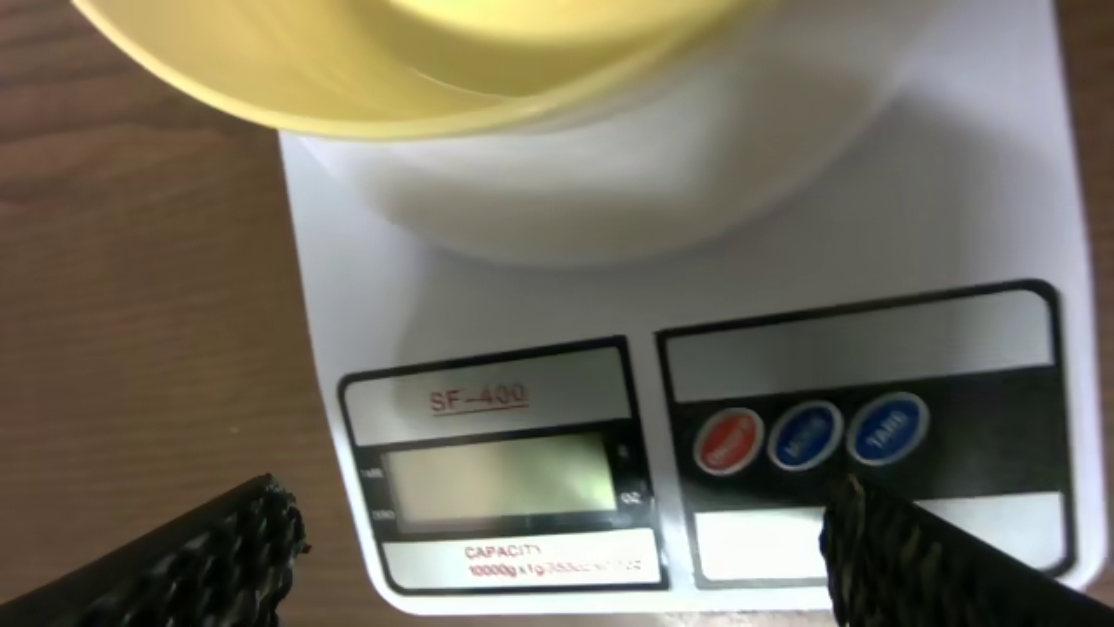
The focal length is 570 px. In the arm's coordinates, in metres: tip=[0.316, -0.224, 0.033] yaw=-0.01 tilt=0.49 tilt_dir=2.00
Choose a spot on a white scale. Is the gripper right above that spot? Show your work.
White scale: pixel (601, 417)
Where the gripper would land: (582, 473)
Gap right in the picture ≈ 0.005 m
Gap up in the picture ≈ 0.012 m
Picture right, in the arm's axes = (cos(yaw), sin(yaw)) = (cos(-0.01), sin(-0.01)) = (1.000, -0.010)
Picture up, in the arm's axes = (-sin(yaw), cos(yaw)) = (0.010, 1.000)
Move = gap right * picture right + gap up * picture up = 0.005 * (1.000, -0.010) + 0.012 * (0.010, 1.000) = (0.005, 0.012) m
New position = tip + move = (0.316, -0.224) + (0.005, 0.012) = (0.321, -0.212) m
Length of the move = sqrt(0.005^2 + 0.012^2) = 0.013 m
Lined up (within 0.02 m)? 0.013 < 0.02, so yes
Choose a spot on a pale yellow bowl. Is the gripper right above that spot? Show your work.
Pale yellow bowl: pixel (342, 68)
Where the gripper would land: (582, 473)
Gap right in the picture ≈ -0.031 m
Gap up in the picture ≈ 0.071 m
Picture right, in the arm's axes = (cos(yaw), sin(yaw)) = (cos(-0.01), sin(-0.01)) = (1.000, -0.010)
Picture up, in the arm's axes = (-sin(yaw), cos(yaw)) = (0.010, 1.000)
Move = gap right * picture right + gap up * picture up = -0.031 * (1.000, -0.010) + 0.071 * (0.010, 1.000) = (-0.030, 0.071) m
New position = tip + move = (0.316, -0.224) + (-0.030, 0.071) = (0.286, -0.153) m
Length of the move = sqrt((-0.030)^2 + 0.071^2) = 0.077 m
Lined up (within 0.02 m)? 0.077 >= 0.02, so no
